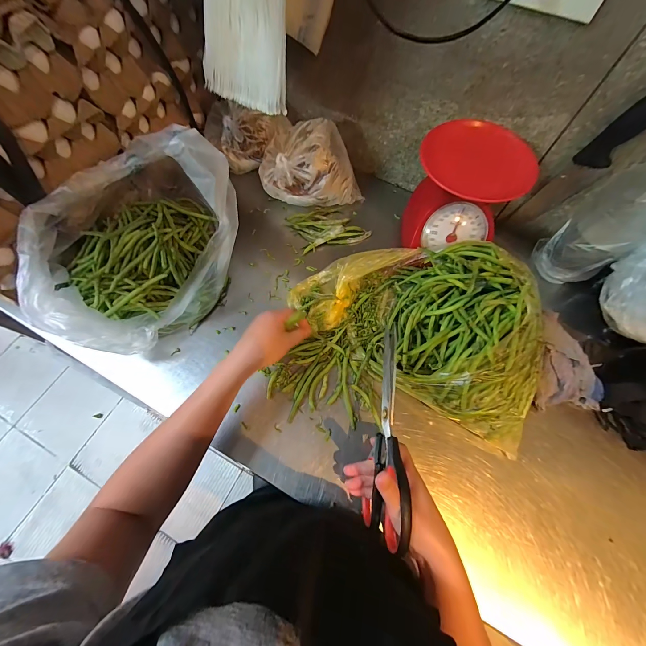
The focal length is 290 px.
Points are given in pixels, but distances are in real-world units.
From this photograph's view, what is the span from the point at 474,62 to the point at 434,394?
465 millimetres

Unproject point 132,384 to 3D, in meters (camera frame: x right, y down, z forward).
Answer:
(-0.315, 0.101, 0.482)

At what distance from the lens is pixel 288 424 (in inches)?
16.51

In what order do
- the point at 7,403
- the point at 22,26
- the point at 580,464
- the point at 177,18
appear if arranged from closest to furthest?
the point at 22,26 < the point at 580,464 < the point at 177,18 < the point at 7,403

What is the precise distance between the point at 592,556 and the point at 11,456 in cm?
179.5

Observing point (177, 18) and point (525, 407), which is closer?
point (525, 407)

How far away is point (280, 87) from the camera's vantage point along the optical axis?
35.4cm

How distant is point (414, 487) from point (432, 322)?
218 mm

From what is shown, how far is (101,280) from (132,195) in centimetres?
19.6

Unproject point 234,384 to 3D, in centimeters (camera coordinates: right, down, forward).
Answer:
(-10.4, 7.2, 34.2)

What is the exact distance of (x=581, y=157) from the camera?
0.419 meters

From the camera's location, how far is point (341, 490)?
0.387 meters

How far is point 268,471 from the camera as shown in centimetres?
39.5

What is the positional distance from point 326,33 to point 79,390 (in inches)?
60.09

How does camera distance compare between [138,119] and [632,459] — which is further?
[138,119]

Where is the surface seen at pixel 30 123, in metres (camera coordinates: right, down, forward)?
(-0.373, -0.254, 0.371)

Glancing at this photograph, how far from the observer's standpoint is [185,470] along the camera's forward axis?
328 mm

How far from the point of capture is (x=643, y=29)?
1.046 feet

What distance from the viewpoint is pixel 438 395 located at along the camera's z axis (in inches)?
15.32

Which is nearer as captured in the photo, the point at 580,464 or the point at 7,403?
the point at 580,464

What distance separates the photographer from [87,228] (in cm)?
45.3

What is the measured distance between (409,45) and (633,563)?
2.458 ft

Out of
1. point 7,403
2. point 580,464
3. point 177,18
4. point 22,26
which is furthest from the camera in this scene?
point 7,403
